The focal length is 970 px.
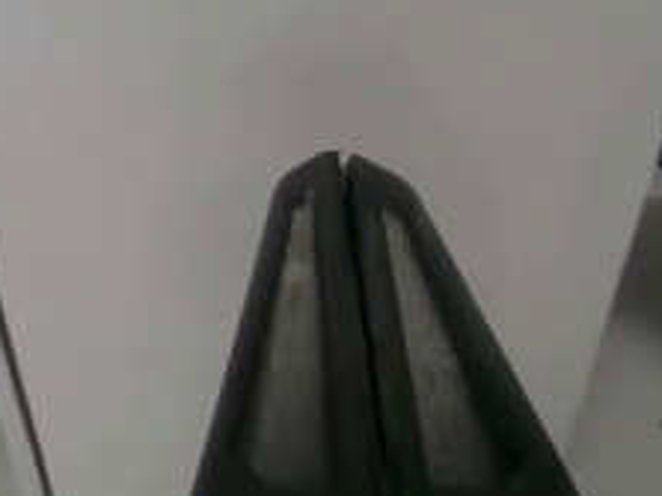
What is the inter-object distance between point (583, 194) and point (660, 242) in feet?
1.127

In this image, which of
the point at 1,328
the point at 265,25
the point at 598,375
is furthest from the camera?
the point at 598,375

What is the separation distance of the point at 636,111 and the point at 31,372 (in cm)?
21.8

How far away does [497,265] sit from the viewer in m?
0.345

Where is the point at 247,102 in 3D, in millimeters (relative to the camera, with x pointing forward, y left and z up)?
(279, 24, 42)

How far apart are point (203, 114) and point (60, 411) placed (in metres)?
0.138

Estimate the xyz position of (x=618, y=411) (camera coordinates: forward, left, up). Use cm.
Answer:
(55.9, -15.8, -9.0)

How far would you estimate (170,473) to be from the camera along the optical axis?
392mm

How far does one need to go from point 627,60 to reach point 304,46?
0.323ft

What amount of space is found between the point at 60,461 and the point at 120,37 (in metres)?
0.187

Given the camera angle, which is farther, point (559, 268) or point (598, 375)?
point (598, 375)

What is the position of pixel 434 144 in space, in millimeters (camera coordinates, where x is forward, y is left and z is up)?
(303, -31, 32)

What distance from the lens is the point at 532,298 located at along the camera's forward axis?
0.359 metres

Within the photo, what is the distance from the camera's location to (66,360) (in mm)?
336

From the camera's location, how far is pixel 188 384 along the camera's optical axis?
1.170 ft

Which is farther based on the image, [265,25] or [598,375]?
[598,375]

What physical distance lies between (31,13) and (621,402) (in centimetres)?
42.3

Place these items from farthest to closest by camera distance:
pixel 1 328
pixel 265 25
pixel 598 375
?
pixel 598 375
pixel 1 328
pixel 265 25

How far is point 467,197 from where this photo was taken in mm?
320

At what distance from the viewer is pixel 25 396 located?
349 mm

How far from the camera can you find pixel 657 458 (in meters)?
0.542

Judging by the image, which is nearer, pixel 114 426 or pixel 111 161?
pixel 111 161

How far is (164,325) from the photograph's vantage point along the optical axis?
0.334 meters
